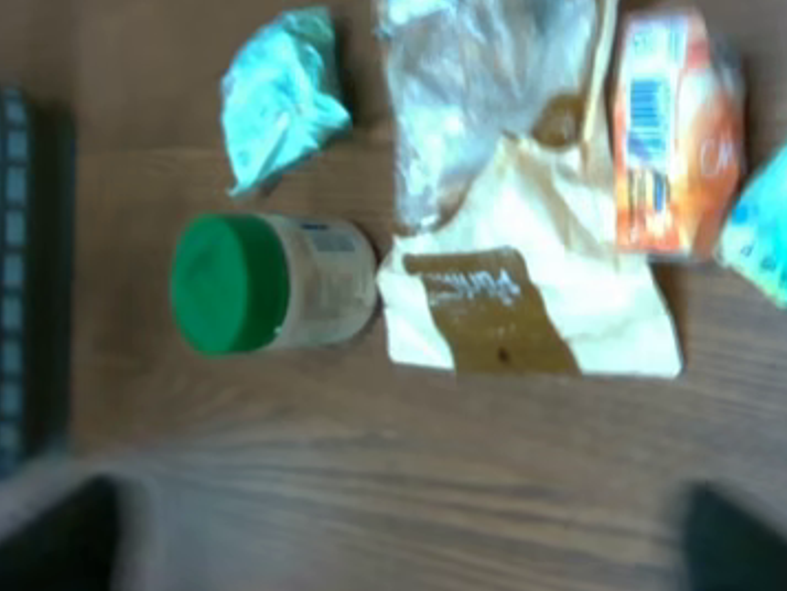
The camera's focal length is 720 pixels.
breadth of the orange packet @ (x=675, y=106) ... 1.6 inches
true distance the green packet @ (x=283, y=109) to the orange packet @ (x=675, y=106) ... 8.9 inches
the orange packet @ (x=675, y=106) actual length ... 2.9 inches
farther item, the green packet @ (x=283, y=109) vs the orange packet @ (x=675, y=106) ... the green packet
